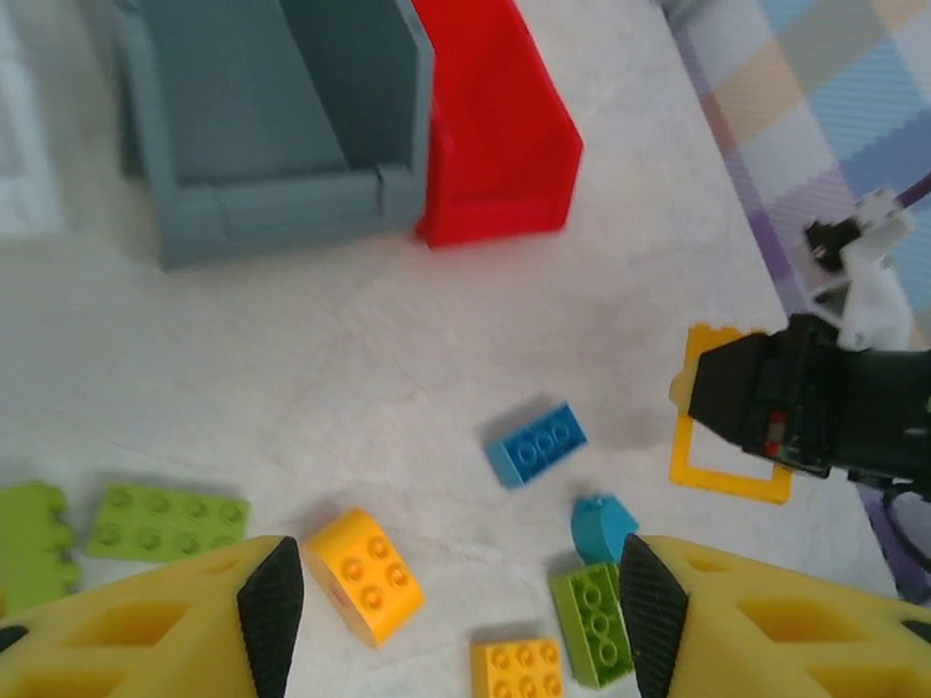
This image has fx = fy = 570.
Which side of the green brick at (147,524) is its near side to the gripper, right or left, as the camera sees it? right
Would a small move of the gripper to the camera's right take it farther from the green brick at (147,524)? yes
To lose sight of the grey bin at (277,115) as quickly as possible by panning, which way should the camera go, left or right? right
